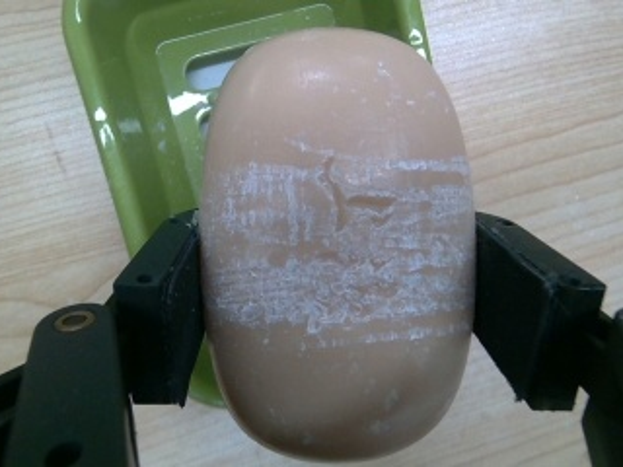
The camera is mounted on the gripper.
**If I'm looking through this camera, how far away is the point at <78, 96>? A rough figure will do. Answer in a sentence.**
It's 14 cm away.

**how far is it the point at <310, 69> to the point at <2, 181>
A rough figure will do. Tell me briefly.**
roughly 13 cm

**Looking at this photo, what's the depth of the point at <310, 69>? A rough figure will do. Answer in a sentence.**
The camera is 8 cm from the point at <310, 69>.

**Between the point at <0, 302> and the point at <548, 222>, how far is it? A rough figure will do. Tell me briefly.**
Just about 20 cm.

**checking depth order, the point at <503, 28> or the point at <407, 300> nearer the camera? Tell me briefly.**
the point at <407, 300>

